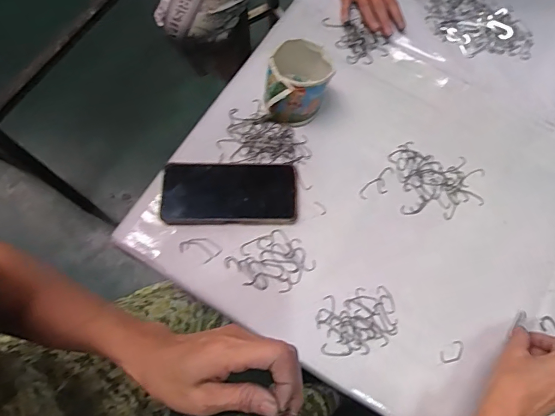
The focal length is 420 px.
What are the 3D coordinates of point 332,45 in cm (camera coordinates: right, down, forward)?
(8.3, -24.4, 60.9)

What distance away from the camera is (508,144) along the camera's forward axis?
1.848 feet

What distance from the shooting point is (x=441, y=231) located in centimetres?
52.1

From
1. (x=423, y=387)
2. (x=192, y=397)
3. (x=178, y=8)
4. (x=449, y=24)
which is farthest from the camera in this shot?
(x=178, y=8)

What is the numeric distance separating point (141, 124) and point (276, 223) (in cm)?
121.8

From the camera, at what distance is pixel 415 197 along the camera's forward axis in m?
0.536

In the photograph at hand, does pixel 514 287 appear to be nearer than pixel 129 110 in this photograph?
Yes

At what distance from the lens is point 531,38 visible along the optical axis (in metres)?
0.621

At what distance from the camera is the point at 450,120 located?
22.61 inches

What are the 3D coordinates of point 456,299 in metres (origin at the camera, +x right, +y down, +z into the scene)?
(0.215, 0.109, 0.496)

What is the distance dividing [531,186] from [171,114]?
131.8 cm

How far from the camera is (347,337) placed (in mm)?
482

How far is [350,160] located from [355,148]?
0.061 ft

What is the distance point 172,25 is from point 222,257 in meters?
0.518

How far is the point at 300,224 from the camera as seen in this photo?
523mm

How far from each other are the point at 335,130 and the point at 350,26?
7.01 inches

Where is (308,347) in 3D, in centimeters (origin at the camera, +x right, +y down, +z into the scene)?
(3.5, 15.7, 47.7)

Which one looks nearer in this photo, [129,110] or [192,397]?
[192,397]

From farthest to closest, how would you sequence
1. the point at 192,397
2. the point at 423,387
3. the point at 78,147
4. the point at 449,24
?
1. the point at 78,147
2. the point at 449,24
3. the point at 423,387
4. the point at 192,397

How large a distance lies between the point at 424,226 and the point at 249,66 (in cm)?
33.7

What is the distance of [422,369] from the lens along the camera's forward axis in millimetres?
469

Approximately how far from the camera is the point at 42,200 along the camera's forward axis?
1328 millimetres

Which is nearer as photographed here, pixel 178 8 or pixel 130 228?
pixel 130 228
